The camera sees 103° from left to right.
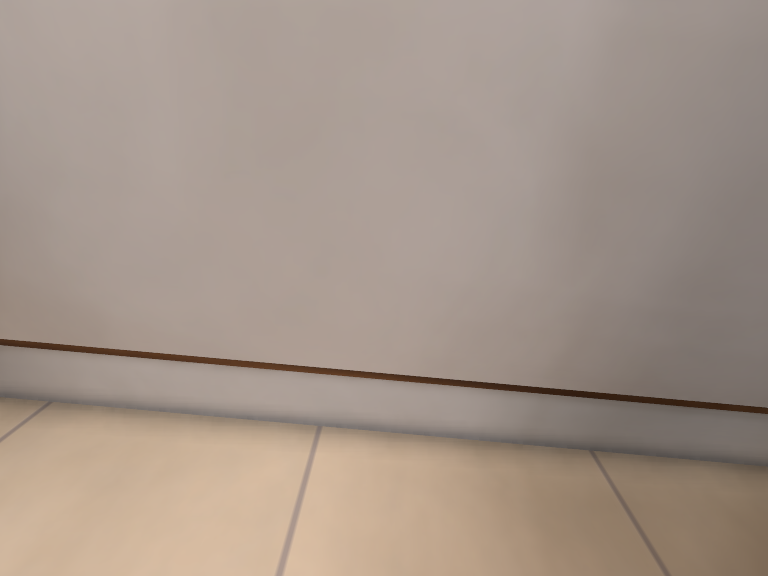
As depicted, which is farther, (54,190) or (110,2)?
(54,190)

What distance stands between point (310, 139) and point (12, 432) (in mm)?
553

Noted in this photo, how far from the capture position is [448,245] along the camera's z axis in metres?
0.31

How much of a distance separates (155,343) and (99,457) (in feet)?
0.53

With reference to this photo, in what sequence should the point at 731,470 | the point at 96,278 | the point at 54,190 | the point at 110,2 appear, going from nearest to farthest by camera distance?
the point at 110,2
the point at 54,190
the point at 96,278
the point at 731,470

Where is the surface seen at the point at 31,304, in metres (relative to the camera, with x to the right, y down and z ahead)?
(-0.422, 0.020, 0.366)

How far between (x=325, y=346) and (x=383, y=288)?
0.11 meters

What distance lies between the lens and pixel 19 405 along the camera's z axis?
17.47 inches

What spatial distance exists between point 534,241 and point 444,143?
131 millimetres

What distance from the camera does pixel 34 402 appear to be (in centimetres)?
45.0

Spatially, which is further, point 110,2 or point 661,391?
point 661,391

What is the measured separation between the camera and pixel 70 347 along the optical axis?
40.6cm

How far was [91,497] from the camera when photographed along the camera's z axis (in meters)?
0.34

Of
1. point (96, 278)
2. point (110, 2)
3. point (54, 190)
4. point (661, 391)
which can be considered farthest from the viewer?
point (661, 391)

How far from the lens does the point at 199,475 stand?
37.5 cm

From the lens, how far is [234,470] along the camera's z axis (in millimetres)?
384

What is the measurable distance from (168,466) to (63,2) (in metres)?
0.47

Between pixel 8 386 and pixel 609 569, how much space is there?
0.81 meters

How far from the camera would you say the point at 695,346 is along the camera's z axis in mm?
352

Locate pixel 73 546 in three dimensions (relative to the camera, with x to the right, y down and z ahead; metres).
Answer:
(-0.309, 0.257, 0.305)

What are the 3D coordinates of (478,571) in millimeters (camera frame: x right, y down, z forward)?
(96, 289, 312)

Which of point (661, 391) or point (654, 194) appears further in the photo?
point (661, 391)

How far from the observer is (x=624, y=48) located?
237 millimetres
